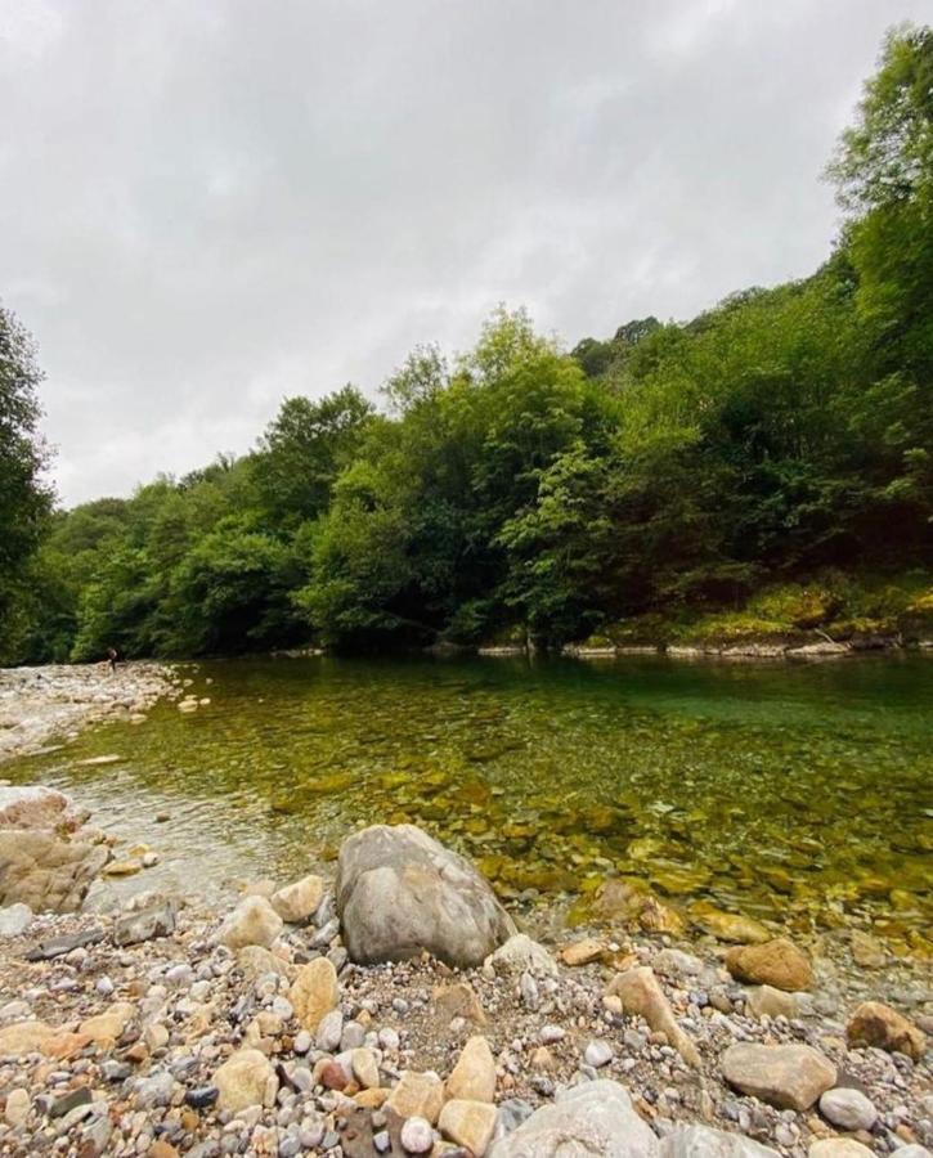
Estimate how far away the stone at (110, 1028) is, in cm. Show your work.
Edges: (82, 1040), (135, 1011)
Physical size ≈ 27.8 cm
Size in pixels = √((135 - 82)² + (1040 - 1011)²) = 60 px
Focal length ≈ 540 px
Depth = focal length × physical size / size in pixels = 540 × 27.8 / 60 = 250.2 cm
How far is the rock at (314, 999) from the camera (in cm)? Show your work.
Edges: (313, 959), (313, 1031)
Physical size ≈ 34.9 cm
Size in pixels = 1031 - 959 = 72 px
Depth = focal length × physical size / size in pixels = 540 × 34.9 / 72 = 261.8 cm
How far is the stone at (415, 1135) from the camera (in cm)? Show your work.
Edges: (417, 1116), (417, 1155)
Physical size ≈ 13.4 cm
Size in pixels = 1155 - 1116 = 39 px
Depth = focal length × physical size / size in pixels = 540 × 13.4 / 39 = 185.5 cm
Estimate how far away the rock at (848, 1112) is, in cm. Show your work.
Edges: (818, 1110), (876, 1110)
Physical size ≈ 20.7 cm
Size in pixels = 876 - 818 = 58 px
Depth = focal length × physical size / size in pixels = 540 × 20.7 / 58 = 192.7 cm
